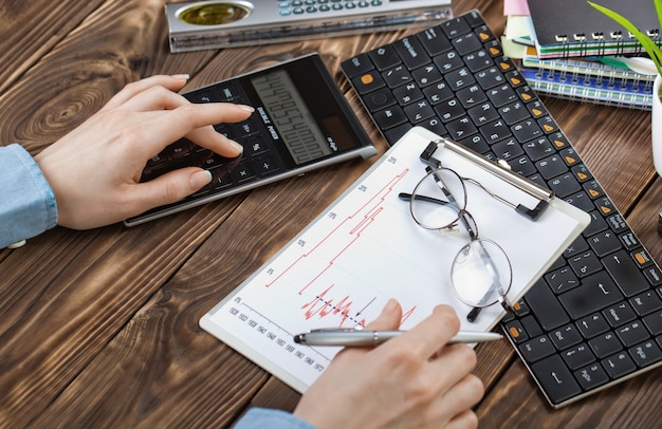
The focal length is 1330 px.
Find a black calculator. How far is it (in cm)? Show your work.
Location: (269, 132)
Opposite edges: (125, 221), (343, 98)
Size in the image = sqrt((343 - 125)^2 + (221 - 98)^2) = 250 px
Physical size: about 17.6 cm
Depth = focal length * physical size / size in the image = 1330 * 17.6 / 250 = 93.6 cm
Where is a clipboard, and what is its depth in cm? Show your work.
Location: (387, 257)
Opposite edges: (213, 333), (549, 190)
Size in the image = sqrt((549 - 213)^2 + (333 - 190)^2) = 365 px
Physical size: about 23.7 cm
Depth = focal length * physical size / size in the image = 1330 * 23.7 / 365 = 86.4 cm
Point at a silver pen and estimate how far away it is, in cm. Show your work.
Location: (377, 336)
Opposite edges: (294, 338), (501, 336)
Size in the image = sqrt((501 - 294)^2 + (338 - 336)^2) = 207 px
Physical size: about 12.5 cm
Depth = focal length * physical size / size in the image = 1330 * 12.5 / 207 = 80.3 cm
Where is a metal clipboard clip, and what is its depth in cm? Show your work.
Location: (495, 171)
Opposite edges: (429, 143), (548, 203)
Size in the image = sqrt((548 - 429)^2 + (203 - 143)^2) = 133 px
Physical size: about 8.8 cm
Depth = focal length * physical size / size in the image = 1330 * 8.8 / 133 = 88.0 cm
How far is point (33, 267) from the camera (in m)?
0.89
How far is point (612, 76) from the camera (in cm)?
95.3
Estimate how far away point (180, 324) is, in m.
0.86
